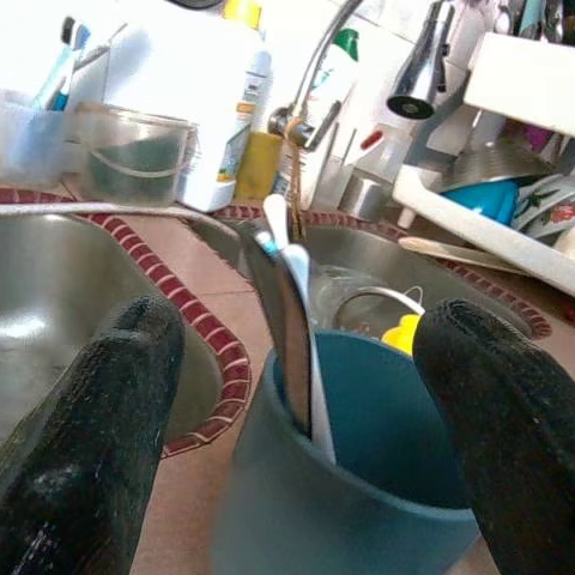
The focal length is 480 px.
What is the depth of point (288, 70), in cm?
65.9
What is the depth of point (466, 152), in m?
0.84
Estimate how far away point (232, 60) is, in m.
0.51
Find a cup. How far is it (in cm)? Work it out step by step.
Location: (25, 134)
Endpoints: (4, 180), (21, 94)
Apparent span = sqrt((21 - 4)^2 + (180 - 94)^2) = 88 px
Actual span ≈ 8.6 cm
Distance = focal length * actual span / apparent span = 480 * 8.6 / 88 = 46.9 cm
